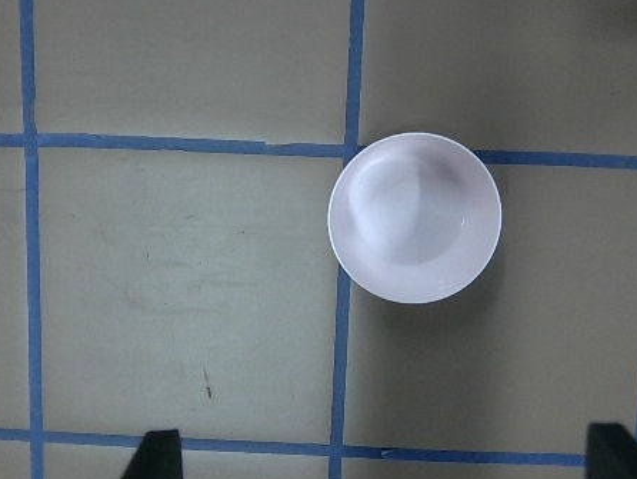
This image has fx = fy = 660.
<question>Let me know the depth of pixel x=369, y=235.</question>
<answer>About 0.498 m</answer>
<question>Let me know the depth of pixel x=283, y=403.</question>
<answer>About 0.532 m</answer>
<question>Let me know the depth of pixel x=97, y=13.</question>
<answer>About 0.475 m</answer>
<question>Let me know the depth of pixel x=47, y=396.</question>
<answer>About 0.539 m</answer>
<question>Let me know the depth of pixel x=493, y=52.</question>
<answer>About 0.470 m</answer>
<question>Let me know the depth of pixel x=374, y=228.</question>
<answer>About 0.497 m</answer>
